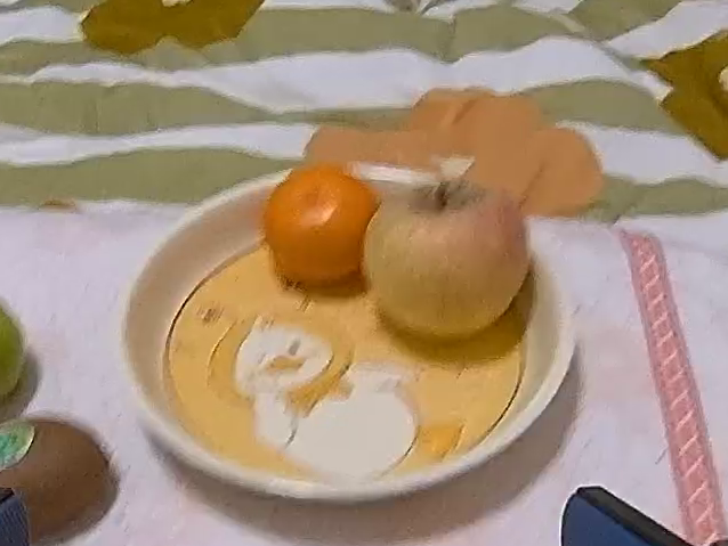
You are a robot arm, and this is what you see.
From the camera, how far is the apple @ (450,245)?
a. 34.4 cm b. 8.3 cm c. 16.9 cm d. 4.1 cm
a
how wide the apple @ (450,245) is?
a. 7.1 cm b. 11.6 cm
a
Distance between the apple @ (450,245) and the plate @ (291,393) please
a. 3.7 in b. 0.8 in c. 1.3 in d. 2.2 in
a
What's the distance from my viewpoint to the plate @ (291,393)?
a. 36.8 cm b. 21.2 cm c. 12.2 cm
a
